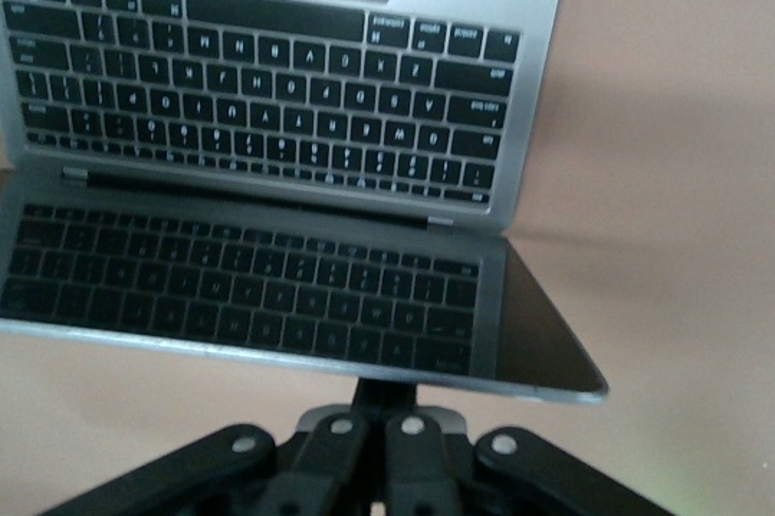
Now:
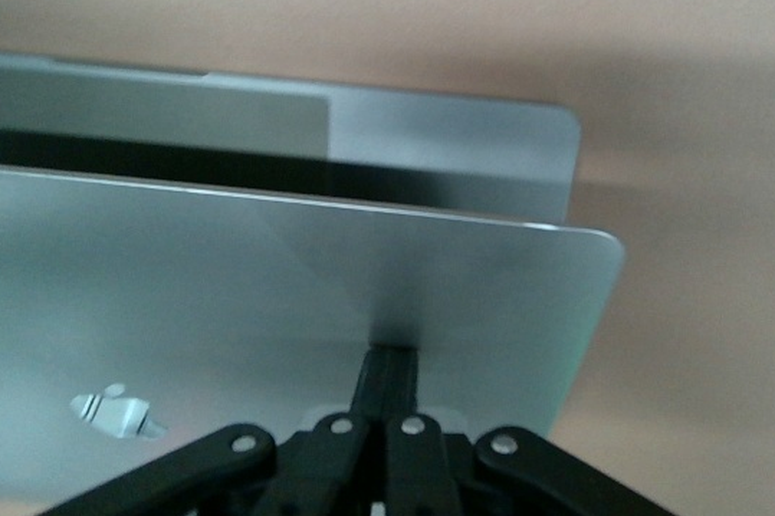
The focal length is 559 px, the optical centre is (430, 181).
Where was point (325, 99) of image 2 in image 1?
out of view
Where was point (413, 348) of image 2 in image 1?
moved
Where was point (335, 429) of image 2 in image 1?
on the gripper
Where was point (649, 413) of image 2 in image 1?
[630, 116]
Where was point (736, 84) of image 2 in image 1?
out of view
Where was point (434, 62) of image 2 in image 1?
out of view
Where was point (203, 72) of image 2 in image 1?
out of view
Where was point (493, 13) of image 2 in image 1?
out of view
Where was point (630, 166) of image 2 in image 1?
out of view
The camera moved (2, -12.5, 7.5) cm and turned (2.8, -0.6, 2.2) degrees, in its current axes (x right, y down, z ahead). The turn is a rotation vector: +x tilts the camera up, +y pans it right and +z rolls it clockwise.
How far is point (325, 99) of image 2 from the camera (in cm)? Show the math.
In image 1: out of view, so can't triangulate
Estimated depth ~ 18.5 cm
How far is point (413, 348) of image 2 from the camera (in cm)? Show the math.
In image 1: it moved, so can't triangulate
Estimated depth ~ 15.6 cm
